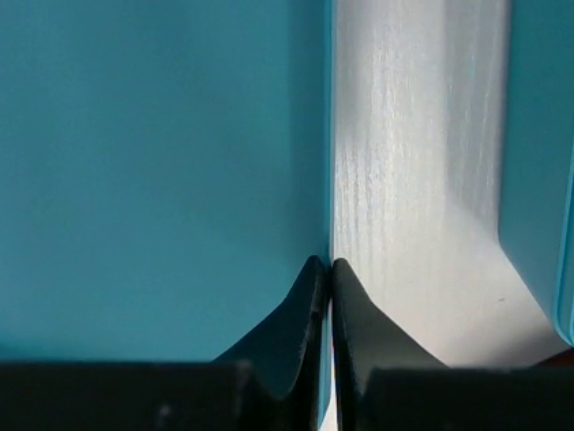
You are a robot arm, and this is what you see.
How far is the spot at pixel column 502, row 123 to the spot at pixel column 276, row 368? Use metres. Tell me briefly.
About 0.150 meters, straight-line.

How far is the spot at pixel column 413, row 194 to the spot at pixel column 372, row 321? Use metres. Tell me briefly.
About 0.116 meters, straight-line.

How far is the spot at pixel column 396, row 81 to the spot at pixel column 499, row 259? Use metres. Tell me briefly.
About 0.090 meters, straight-line.

Please report the distance between the lens and the spot at pixel column 413, row 194. Use metres. Tell me briefly.
Somewhere near 0.204 meters.

